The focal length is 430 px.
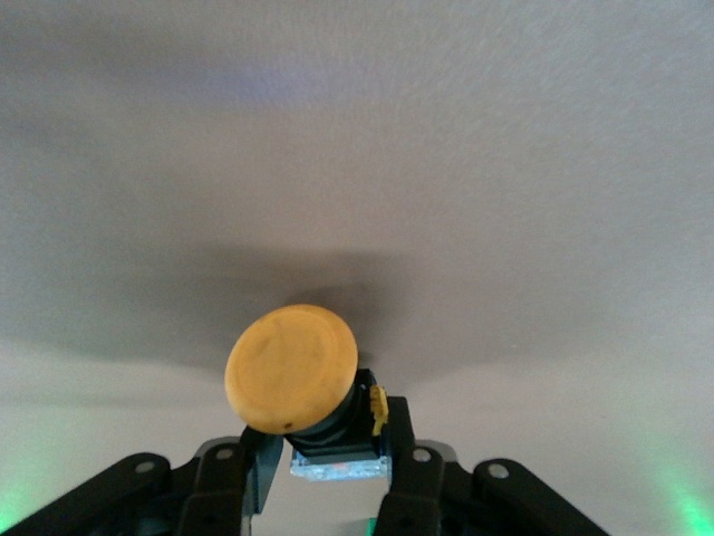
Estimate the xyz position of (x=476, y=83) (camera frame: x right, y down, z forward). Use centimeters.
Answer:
(2.5, -4.0, 9.1)

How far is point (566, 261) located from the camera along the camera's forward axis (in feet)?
0.432

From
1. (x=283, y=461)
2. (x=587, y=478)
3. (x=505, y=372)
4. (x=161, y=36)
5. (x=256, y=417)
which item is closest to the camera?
(x=161, y=36)

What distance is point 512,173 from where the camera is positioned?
0.108m

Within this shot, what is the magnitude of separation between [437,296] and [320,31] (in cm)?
8.5

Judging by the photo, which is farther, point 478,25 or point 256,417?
point 256,417

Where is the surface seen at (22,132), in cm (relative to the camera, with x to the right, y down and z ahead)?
(-7.3, -3.0, 9.3)

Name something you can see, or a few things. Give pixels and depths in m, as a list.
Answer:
- button (291, 369): 0.113 m

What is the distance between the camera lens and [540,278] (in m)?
0.136

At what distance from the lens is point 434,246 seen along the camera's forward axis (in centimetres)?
12.4

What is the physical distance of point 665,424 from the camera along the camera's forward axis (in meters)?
0.225

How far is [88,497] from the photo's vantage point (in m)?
0.097

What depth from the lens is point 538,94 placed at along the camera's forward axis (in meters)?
0.093

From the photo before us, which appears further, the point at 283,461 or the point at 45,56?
the point at 283,461

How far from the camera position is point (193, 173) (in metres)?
0.102

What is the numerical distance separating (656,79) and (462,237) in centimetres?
5.6

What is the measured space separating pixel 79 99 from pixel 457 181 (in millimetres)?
86

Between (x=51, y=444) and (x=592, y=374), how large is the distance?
246 mm
